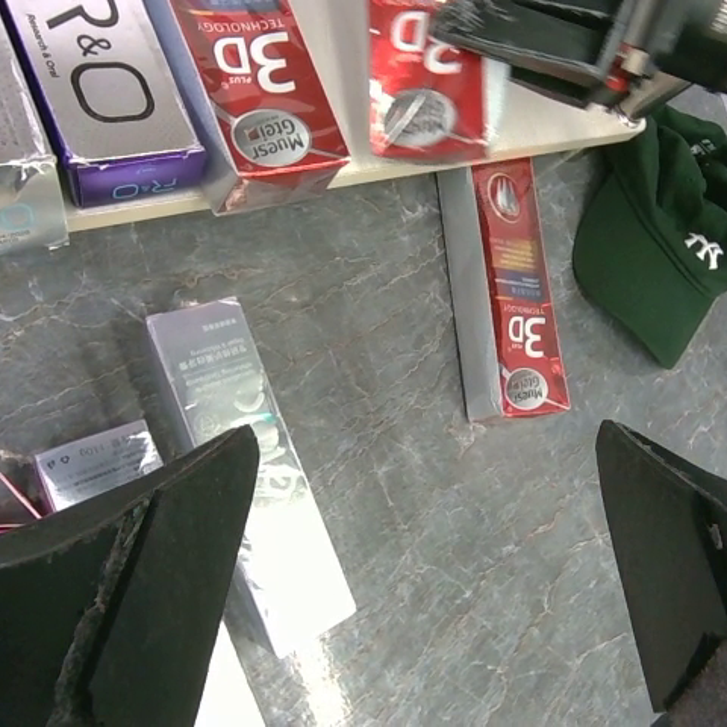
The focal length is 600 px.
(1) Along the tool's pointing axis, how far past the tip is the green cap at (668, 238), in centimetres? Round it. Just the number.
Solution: 30
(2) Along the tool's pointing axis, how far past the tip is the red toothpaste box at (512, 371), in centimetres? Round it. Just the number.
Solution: 15
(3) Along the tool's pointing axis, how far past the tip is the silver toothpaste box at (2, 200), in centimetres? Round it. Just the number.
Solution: 9
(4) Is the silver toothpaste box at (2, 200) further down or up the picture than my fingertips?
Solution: up
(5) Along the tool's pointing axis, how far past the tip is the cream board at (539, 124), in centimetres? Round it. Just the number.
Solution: 30
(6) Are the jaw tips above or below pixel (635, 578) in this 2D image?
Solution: above
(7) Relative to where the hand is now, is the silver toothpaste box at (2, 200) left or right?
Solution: left
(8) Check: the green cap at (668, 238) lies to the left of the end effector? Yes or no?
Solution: no
